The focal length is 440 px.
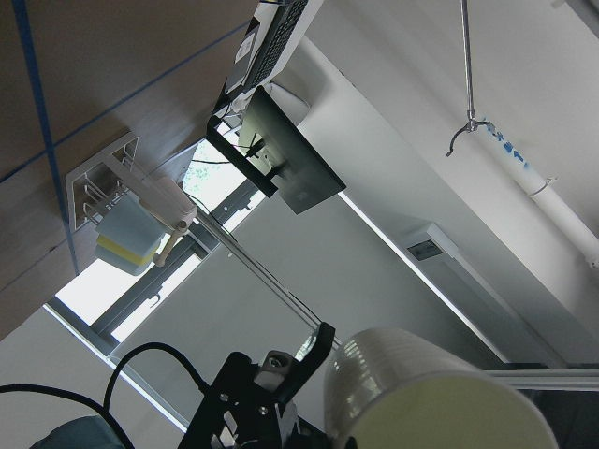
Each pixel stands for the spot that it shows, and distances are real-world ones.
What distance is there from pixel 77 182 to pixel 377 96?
1.95 m

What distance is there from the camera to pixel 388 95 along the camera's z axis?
93.79 inches

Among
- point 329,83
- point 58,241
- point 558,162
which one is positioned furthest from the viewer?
point 558,162

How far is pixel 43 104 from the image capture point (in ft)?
1.51

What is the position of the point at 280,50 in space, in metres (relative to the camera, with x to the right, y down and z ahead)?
(-0.064, -0.574, 1.418)

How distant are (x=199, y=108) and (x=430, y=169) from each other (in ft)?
5.73

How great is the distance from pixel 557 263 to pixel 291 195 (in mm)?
1922

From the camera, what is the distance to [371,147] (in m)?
2.57

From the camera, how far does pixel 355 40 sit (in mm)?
2391

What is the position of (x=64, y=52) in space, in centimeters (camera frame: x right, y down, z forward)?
(-22.9, -16.9, 42.1)

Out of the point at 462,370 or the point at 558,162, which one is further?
the point at 558,162

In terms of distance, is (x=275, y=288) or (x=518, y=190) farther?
(x=518, y=190)

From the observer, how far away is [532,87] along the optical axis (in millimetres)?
2464

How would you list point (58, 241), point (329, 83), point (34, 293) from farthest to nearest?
point (329, 83), point (34, 293), point (58, 241)

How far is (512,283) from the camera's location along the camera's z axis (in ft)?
8.57

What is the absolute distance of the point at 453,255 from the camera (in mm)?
2659

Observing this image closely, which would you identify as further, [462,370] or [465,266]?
[465,266]

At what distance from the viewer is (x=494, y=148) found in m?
2.44

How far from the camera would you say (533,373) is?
0.92 m

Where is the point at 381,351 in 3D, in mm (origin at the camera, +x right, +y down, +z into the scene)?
(46, 70, 246)

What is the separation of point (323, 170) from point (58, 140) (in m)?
0.62

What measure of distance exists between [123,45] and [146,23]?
0.04 metres

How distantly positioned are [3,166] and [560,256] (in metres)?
2.76
